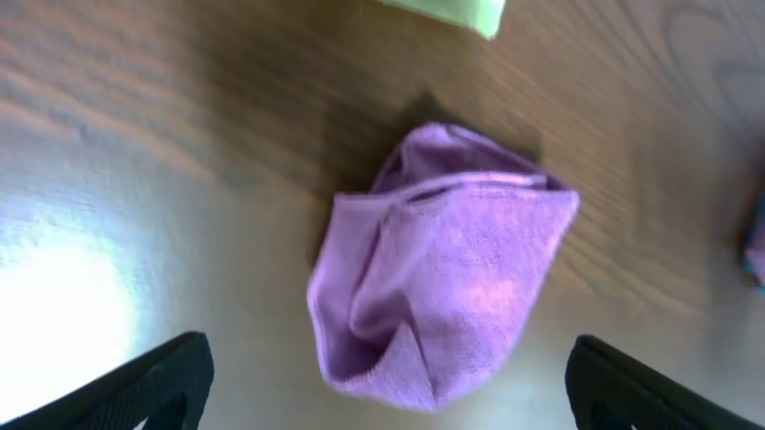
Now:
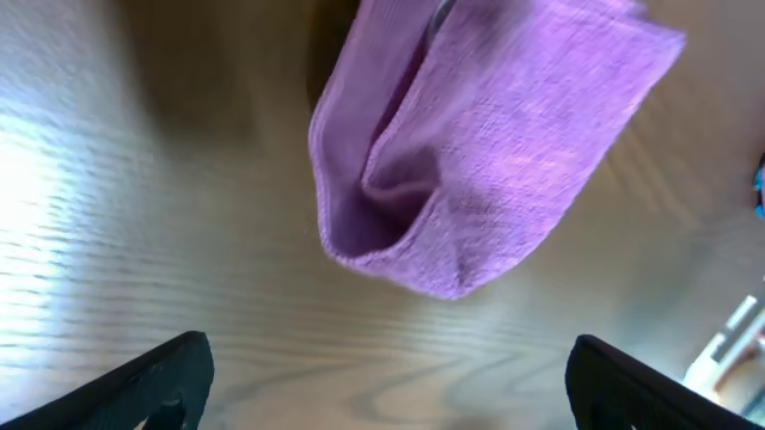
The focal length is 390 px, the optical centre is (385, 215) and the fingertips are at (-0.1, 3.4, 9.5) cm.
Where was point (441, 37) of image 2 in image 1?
[386, 233]
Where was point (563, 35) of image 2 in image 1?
[482, 206]
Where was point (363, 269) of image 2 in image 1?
[352, 391]
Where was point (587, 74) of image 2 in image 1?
[507, 228]
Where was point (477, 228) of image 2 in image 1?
[444, 348]
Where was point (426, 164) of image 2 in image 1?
[395, 304]
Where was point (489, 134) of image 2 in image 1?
[442, 276]
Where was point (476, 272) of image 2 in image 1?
[447, 384]
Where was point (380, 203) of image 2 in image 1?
[364, 338]
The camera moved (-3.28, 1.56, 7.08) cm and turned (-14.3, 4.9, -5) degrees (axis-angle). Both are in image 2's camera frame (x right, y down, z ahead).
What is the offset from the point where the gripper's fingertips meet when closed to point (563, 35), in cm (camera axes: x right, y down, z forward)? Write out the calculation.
Same point in image 1: (482, 206)
Lens distortion: small
Corrected for the turn = (482, 206) rotated by (14.3, -4.9, 5) degrees = (455, 114)
Disparity in x = 455 - 563 = -108 px
Pixels from centre = 455 - 385 = 70 px
Depth = (focal length · move right - pixels from centre · move ahead) / disparity = (390 · (-3.28) - 70 · 7.08) / (-108) = (-1279.2 - 495.6) / (-108) = -1774.8 / (-108) = 16.4 cm
Right of the camera = (x - centre x) · depth / focal length = (563 - 385) · 16.4 / 390 = 7.5 cm
Down from the camera = (y - centre y) · depth / focal length = (35 - 215) · 16.4 / 390 = -7.6 cm
From the fingertips = (right, down, depth) - fingertips = (7.5, -7.6, 16.4) - (-0.1, 3.4, 9.5) = (7.6, -11.0, 6.9) cm
If I closed now, would that point be between the fingertips? no
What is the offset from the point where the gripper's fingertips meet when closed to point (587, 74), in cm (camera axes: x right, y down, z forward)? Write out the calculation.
Same point in image 1: (507, 228)
Lens distortion: small
Corrected for the turn = (507, 228) rotated by (14.3, -4.9, 5) degrees = (476, 139)
Disparity in x = 476 - 587 = -111 px
Pixels from centre = 476 - 385 = 91 px
Depth = (focal length · move right - pixels from centre · move ahead) / disparity = (390 · (-3.28) - 91 · 7.08) / (-111) = (-1279.2 - 644.28) / (-111) = -1923.48 / (-111) = 17.3 cm
Right of the camera = (x - centre x) · depth / focal length = (587 - 385) · 17.3 / 390 = 9.0 cm
Down from the camera = (y - centre y) · depth / focal length = (74 - 215) · 17.3 / 390 = -6.3 cm
From the fingertips = (right, down, depth) - fingertips = (9.0, -6.3, 17.3) - (-0.1, 3.4, 9.5) = (9.1, -9.7, 7.8) cm
If I closed now, would that point be between the fingertips? no
